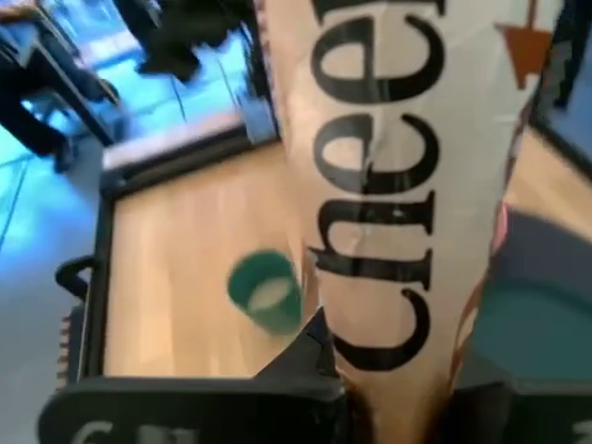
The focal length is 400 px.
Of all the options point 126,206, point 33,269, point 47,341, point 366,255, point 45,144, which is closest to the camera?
point 366,255

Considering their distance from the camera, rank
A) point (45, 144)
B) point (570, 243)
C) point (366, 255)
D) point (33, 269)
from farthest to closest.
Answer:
point (45, 144), point (33, 269), point (570, 243), point (366, 255)

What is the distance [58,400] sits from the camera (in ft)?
0.121

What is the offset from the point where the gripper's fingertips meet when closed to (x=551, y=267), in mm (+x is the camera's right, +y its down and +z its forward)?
(303, 36, 368)

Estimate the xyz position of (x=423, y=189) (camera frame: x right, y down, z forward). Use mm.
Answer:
(17, -4, 53)

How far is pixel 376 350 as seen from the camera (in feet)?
0.198

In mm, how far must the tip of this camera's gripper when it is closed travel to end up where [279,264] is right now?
383

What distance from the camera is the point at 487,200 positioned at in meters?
0.055

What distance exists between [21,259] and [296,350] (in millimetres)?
2585

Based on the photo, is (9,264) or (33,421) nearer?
(33,421)

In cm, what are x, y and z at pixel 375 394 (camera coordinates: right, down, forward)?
(1.3, 2.8, 6.3)

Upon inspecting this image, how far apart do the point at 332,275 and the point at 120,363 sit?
0.579 metres

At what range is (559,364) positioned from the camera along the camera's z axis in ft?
1.299

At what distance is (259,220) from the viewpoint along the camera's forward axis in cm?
65.9

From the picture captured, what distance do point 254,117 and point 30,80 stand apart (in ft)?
6.216

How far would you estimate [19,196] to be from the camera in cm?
256.2

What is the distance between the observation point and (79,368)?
550mm

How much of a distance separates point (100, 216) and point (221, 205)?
229 mm

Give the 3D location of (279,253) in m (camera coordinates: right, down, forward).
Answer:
(-0.019, 0.037, 0.473)

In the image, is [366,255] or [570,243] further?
[570,243]

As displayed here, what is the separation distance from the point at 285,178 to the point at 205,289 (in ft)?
0.782

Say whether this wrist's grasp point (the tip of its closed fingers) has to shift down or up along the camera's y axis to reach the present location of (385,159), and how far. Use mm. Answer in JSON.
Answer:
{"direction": "up", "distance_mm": 28}

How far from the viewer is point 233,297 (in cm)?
45.5

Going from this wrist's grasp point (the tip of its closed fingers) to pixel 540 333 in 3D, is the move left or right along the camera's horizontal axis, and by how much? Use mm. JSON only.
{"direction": "right", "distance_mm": 253}

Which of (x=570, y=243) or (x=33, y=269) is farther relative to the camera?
(x=33, y=269)

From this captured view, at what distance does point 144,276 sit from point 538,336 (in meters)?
0.551

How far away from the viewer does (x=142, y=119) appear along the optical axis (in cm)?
263.0
